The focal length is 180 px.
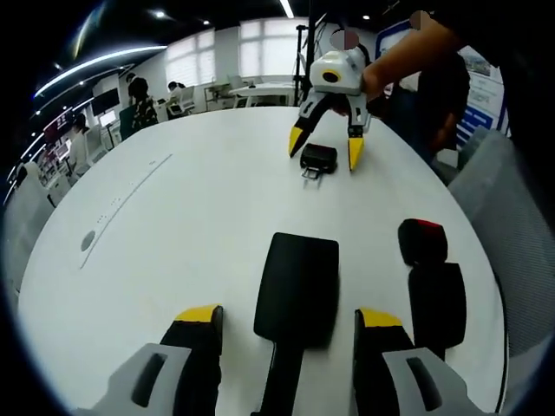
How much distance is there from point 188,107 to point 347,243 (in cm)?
374.5

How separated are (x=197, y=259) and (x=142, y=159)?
0.39m

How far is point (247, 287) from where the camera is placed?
13.8 cm

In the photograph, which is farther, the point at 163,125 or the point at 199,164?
the point at 163,125

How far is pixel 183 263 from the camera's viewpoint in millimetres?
150

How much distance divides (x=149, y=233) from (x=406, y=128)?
1.06 meters

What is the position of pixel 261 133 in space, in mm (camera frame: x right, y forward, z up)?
(-59, 379, 204)

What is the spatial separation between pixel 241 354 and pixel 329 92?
347 mm

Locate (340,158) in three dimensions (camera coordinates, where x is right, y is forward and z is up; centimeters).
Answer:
(9.1, 29.3, 11.1)

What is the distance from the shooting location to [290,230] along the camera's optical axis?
0.18 meters

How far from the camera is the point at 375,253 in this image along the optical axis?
0.524 feet

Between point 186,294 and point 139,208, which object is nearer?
point 186,294

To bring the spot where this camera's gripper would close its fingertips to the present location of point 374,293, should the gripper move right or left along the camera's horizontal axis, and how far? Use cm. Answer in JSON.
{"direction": "right", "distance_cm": 6.9}

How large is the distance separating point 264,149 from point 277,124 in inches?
6.78

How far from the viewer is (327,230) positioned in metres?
0.18

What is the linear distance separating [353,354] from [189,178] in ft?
0.97

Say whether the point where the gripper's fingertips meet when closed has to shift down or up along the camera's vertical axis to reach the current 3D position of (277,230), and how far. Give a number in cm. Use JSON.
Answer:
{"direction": "up", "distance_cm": 5.1}

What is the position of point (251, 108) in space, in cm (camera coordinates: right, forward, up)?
(-13.9, 59.9, 43.8)

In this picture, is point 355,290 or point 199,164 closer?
point 355,290

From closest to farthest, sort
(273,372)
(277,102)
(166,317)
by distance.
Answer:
(273,372) → (166,317) → (277,102)

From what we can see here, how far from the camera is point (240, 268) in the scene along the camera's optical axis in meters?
0.15

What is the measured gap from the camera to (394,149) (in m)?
0.35

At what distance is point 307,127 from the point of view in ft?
0.86

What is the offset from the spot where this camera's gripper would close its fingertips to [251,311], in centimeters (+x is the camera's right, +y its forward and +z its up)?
(-3.0, 0.9, -0.8)

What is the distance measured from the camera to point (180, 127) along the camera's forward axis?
0.49 m

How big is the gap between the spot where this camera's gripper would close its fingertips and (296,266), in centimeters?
3.0

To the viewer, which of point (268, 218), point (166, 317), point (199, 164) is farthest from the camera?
point (199, 164)
